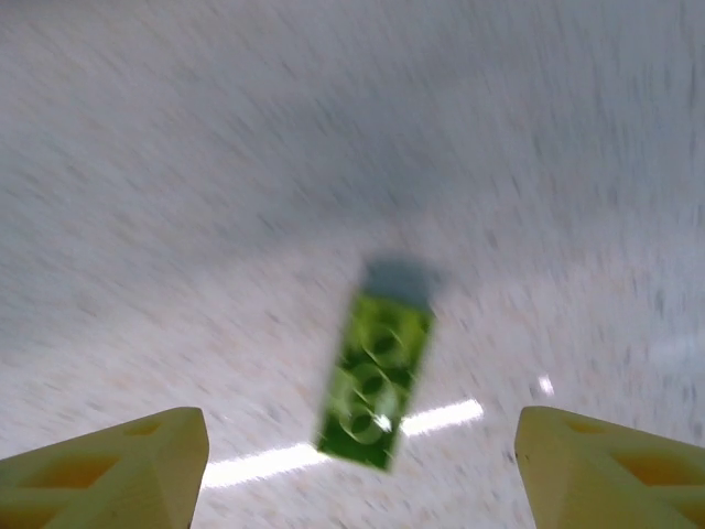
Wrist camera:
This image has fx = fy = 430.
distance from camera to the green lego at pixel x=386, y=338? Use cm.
It's 16.1 centimeters away.
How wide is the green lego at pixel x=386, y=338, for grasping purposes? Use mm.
Looks like 29 millimeters.
